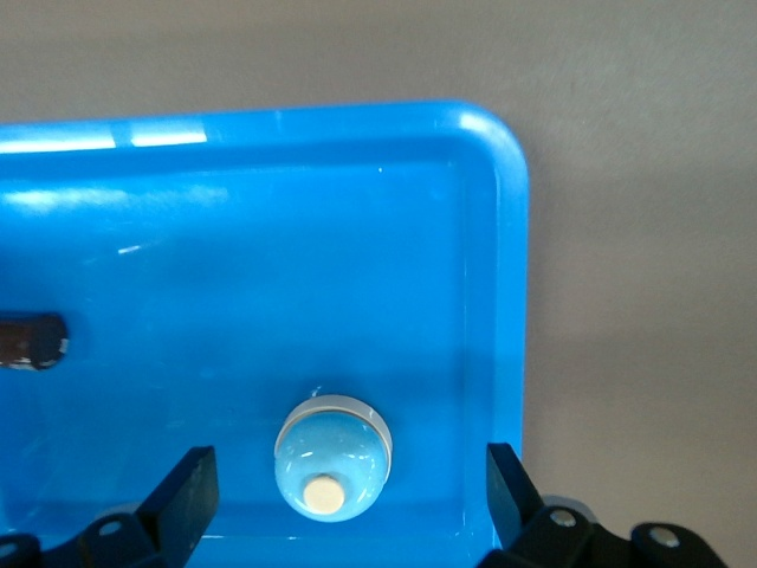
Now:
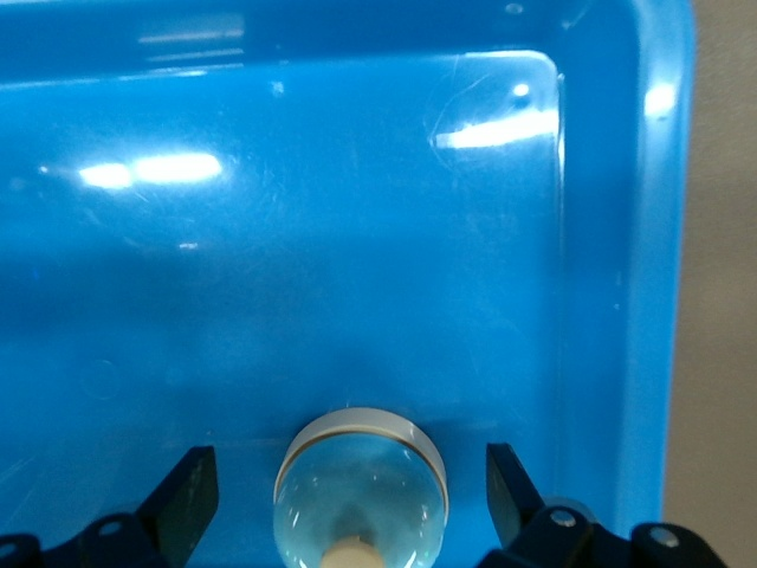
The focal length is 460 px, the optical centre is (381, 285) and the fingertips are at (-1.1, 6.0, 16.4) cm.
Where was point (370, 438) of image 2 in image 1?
[339, 415]
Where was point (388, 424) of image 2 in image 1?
[352, 406]
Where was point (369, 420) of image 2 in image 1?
[339, 403]
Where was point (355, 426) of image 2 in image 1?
[330, 407]
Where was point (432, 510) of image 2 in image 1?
[379, 464]
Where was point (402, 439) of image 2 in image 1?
[361, 416]
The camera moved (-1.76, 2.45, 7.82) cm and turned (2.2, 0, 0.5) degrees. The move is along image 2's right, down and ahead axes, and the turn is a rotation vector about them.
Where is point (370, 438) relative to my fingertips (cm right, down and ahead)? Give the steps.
In image 1: (339, 415)
Lens distortion: small
Without the rotation = (339, 415) rotated by (-2.2, 0, -0.5) degrees = (340, 435)
Parallax in x = 340 − 370 = -30 px
Pixels from centre = 340 − 381 = -41 px
Depth = (focal length × move right − pixels from centre × move ahead) ÷ parallax = (460 × (-1.76) − (-41) × 7.82) ÷ (-30) = (-809.6 − (-320.62)) ÷ (-30) = -488.98 ÷ (-30) = 16.3 cm
Right of the camera = (x − centre x) × depth ÷ focal length = (370 − 381) × 16.3 ÷ 460 = -0.4 cm
Down from the camera = (y − centre y) × depth ÷ focal length = (438 − 285) × 16.3 ÷ 460 = 5.4 cm
Offset = (right, down, depth) − fingertips = (-0.4, 5.4, 16.3) − (-1.1, 6.0, 16.4) = (0.7, -0.6, -0.1) cm
Between the fingers? yes
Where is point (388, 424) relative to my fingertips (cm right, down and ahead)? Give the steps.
In image 1: (352, 406)
Lens distortion: small
Without the rotation = (352, 406) rotated by (-2.2, 0, -0.5) degrees = (353, 425)
Parallax in x = 353 − 388 = -35 px
Pixels from centre = 353 − 381 = -28 px
Depth = (focal length × move right − pixels from centre × move ahead) ÷ parallax = (460 × (-1.76) − (-28) × 7.82) ÷ (-35) = (-809.6 − (-218.96)) ÷ (-35) = -590.64 ÷ (-35) = 16.9 cm
Right of the camera = (x − centre x) × depth ÷ focal length = (388 − 381) × 16.9 ÷ 460 = 0.3 cm
Down from the camera = (y − centre y) × depth ÷ focal length = (424 − 285) × 16.9 ÷ 460 = 5.1 cm
Offset = (right, down, depth) − fingertips = (0.3, 5.1, 16.9) − (-1.1, 6.0, 16.4) = (1.4, -0.9, 0.5) cm
Between the fingers? maybe
